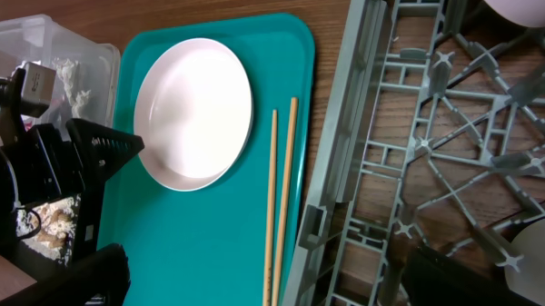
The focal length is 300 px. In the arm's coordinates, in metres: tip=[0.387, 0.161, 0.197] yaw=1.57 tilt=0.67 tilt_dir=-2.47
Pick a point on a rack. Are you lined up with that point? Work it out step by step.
Rack: pixel (434, 153)
Going straight down, the gripper lands at: (363, 205)
Error right in the image ≈ 0.059 m
Error up in the image ≈ 0.045 m
Image right, in the arm's axes = (cos(yaw), sin(yaw)) = (cos(1.57), sin(1.57)) = (0.001, 1.000)
Image up, in the arm's axes = (-sin(yaw), cos(yaw)) = (-1.000, 0.001)
Move = error right × image right + error up × image up = 0.059 × (0.001, 1.000) + 0.045 × (-1.000, 0.001) = (-0.045, 0.059) m
Target = tip + move = (0.387, 0.161) + (-0.045, 0.059) = (0.342, 0.220) m
Distance to move = √((-0.045)² + 0.059²) = 0.074 m
Lined up (within 0.02 m)? 0.074 ≥ 0.02, so no
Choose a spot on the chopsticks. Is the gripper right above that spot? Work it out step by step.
Chopsticks: pixel (283, 197)
Going straight down, the gripper lands at: (363, 205)
Error right in the image ≈ -0.078 m
Error up in the image ≈ 0.004 m
Image right, in the arm's axes = (cos(yaw), sin(yaw)) = (cos(1.57), sin(1.57)) = (0.001, 1.000)
Image up, in the arm's axes = (-sin(yaw), cos(yaw)) = (-1.000, 0.001)
Move = error right × image right + error up × image up = -0.078 × (0.001, 1.000) + 0.004 × (-1.000, 0.001) = (-0.004, -0.078) m
Target = tip + move = (0.387, 0.161) + (-0.004, -0.078) = (0.383, 0.083) m
Distance to move = √((-0.004)² + (-0.078)²) = 0.078 m
Lined up (within 0.02 m)? 0.078 ≥ 0.02, so no
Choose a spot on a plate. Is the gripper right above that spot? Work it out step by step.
Plate: pixel (195, 113)
Going straight down, the gripper lands at: (363, 205)
Error right in the image ≈ -0.198 m
Error up in the image ≈ 0.103 m
Image right, in the arm's axes = (cos(yaw), sin(yaw)) = (cos(1.57), sin(1.57)) = (0.001, 1.000)
Image up, in the arm's axes = (-sin(yaw), cos(yaw)) = (-1.000, 0.001)
Move = error right × image right + error up × image up = -0.198 × (0.001, 1.000) + 0.103 × (-1.000, 0.001) = (-0.103, -0.198) m
Target = tip + move = (0.387, 0.161) + (-0.103, -0.198) = (0.284, -0.037) m
Distance to move = √((-0.103)² + (-0.198)²) = 0.223 m
Lined up (within 0.02 m)? 0.223 ≥ 0.02, so no
